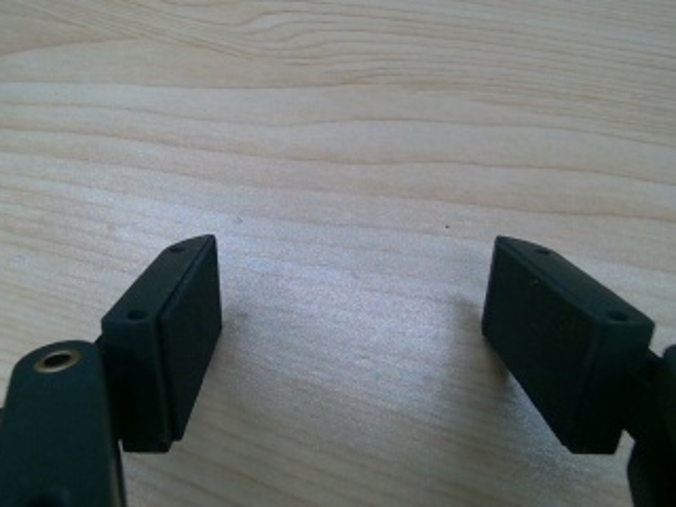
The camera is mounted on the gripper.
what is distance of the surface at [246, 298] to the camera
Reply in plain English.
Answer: The camera is separated from the surface at [246, 298] by 10.9 centimetres.
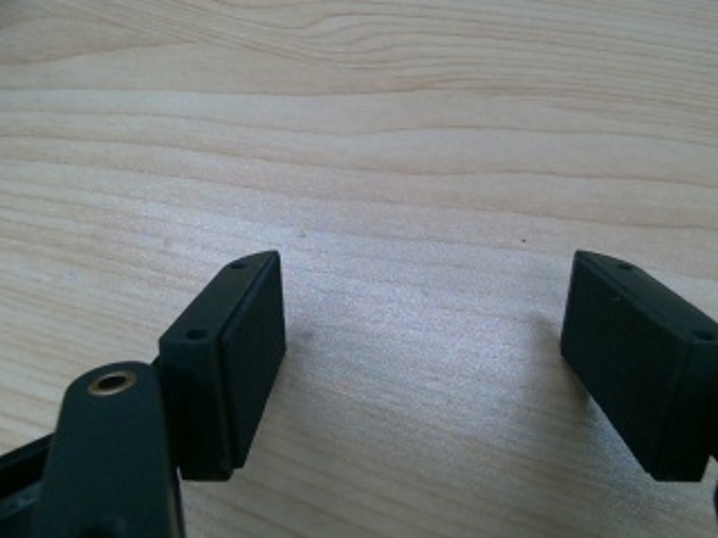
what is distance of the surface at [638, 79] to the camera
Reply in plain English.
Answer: The camera is separated from the surface at [638, 79] by 14.3 centimetres.
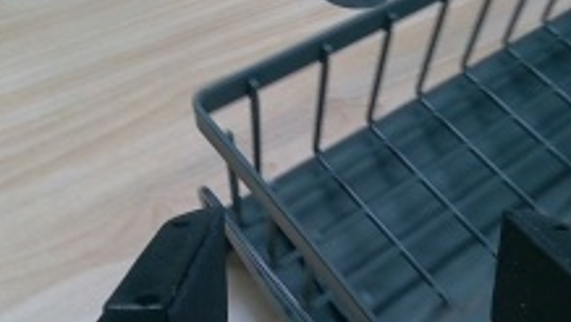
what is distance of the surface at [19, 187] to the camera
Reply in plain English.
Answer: The camera is separated from the surface at [19, 187] by 25.9 centimetres.
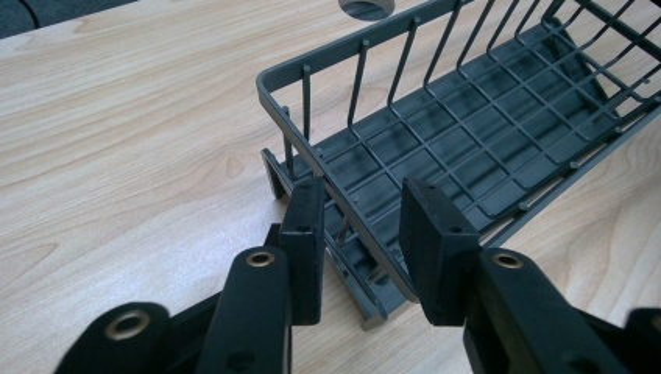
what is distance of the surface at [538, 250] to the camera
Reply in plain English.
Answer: The camera is separated from the surface at [538, 250] by 20.4 centimetres.
